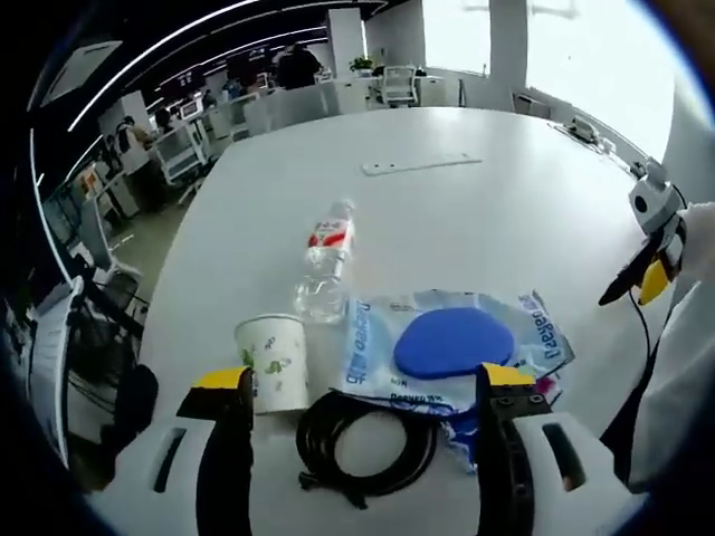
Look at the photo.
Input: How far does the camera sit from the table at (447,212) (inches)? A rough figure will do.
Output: The depth is 14in.
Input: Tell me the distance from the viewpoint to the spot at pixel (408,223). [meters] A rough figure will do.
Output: I'd say 0.35m.
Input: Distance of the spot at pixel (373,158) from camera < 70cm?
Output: yes
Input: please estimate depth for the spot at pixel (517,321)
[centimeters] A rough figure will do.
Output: About 19cm.
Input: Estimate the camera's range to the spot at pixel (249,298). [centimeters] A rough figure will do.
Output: Around 28cm.
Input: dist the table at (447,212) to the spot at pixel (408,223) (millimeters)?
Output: Around 72mm, point to point.
